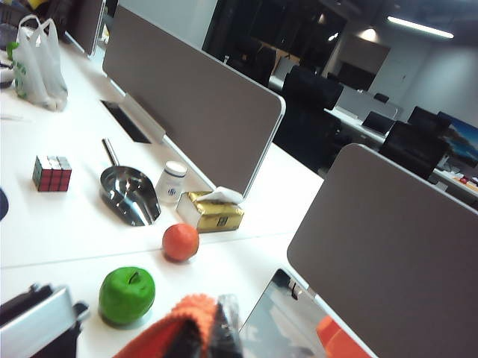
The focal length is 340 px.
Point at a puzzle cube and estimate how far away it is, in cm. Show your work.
Location: (52, 171)
Edge pixels: (33, 173), (70, 173)
Apparent span = 70 - 33 = 37 px
Actual span ≈ 7.8 cm
Depth = focal length * actual span / apparent span = 340 * 7.8 / 37 = 71.7 cm
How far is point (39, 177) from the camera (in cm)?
70.3
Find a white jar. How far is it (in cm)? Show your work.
Location: (168, 186)
Edge pixels: (164, 201), (178, 161)
Apparent span = sqrt((178 - 164)^2 + (201 - 161)^2) = 42 px
Actual span ≈ 10.5 cm
Depth = focal length * actual span / apparent span = 340 * 10.5 / 42 = 85.0 cm
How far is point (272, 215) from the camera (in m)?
1.048
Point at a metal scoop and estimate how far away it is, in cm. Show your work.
Location: (128, 192)
Edge pixels: (106, 202), (138, 170)
Apparent span = sqrt((138 - 106)^2 + (202 - 170)^2) = 45 px
Actual span ≈ 10.6 cm
Depth = focal length * actual span / apparent span = 340 * 10.6 / 45 = 80.1 cm
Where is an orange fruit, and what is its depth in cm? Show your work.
Location: (181, 236)
Edge pixels: (180, 223), (180, 261)
Apparent span = 261 - 223 = 38 px
Actual span ≈ 7.4 cm
Depth = focal length * actual span / apparent span = 340 * 7.4 / 38 = 66.2 cm
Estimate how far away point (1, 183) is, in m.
0.686
